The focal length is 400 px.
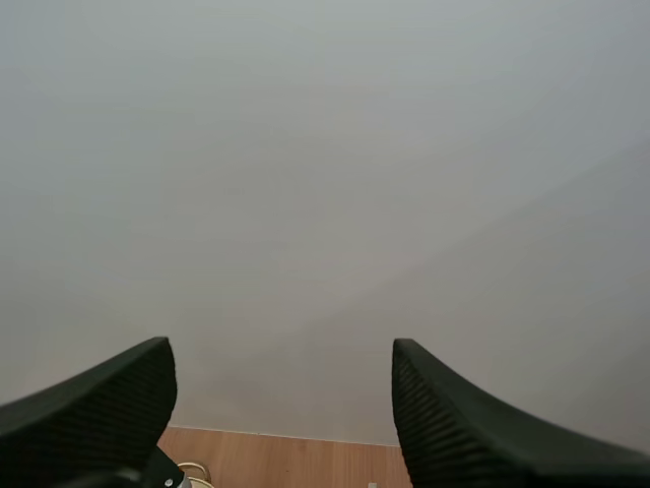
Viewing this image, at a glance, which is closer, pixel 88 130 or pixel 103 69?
pixel 103 69

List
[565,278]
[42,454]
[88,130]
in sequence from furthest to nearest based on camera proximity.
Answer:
[565,278]
[88,130]
[42,454]

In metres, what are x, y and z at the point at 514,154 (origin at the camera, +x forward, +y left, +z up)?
(0.330, -0.158, 0.079)

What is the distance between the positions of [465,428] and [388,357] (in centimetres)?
45.3

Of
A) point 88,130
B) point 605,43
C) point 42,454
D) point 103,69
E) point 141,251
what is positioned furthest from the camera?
point 141,251

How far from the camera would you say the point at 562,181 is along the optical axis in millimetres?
341

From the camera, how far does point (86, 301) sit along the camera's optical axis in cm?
50.4

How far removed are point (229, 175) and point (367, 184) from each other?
0.13 meters

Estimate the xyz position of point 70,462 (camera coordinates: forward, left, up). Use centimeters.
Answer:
(7.3, 4.8, -4.0)

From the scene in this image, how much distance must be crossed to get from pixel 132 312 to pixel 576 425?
62.0 centimetres

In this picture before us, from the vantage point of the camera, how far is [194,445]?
2.092 ft

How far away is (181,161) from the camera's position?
36.8 centimetres

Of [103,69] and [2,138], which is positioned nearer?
[103,69]

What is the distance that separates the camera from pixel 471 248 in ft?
1.29

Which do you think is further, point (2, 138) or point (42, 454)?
point (2, 138)

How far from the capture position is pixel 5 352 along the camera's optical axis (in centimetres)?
59.8

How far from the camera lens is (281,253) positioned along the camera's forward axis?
42.1 centimetres

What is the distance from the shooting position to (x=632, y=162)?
324 mm

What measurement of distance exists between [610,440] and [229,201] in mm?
612

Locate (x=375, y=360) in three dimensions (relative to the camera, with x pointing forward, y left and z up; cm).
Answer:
(51.0, -6.2, -14.5)

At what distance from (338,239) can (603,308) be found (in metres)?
0.30

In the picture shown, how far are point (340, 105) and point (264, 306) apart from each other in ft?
0.84

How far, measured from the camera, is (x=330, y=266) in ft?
1.40
